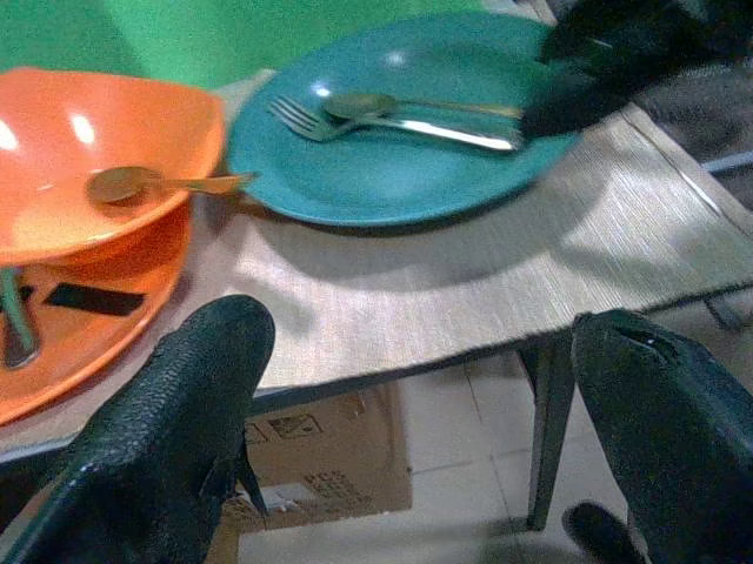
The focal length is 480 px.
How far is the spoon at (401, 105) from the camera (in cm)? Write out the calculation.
Physical size ≈ 12.2 cm
Edges: (322, 105), (499, 105)
Size in the image = 499 − 322 = 177 px
Distance from the camera = focal length × physical size / size in the image = 480 × 12.2 / 177 = 33.1 cm
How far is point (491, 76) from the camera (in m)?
0.319
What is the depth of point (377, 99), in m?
0.331
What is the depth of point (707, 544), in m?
0.062
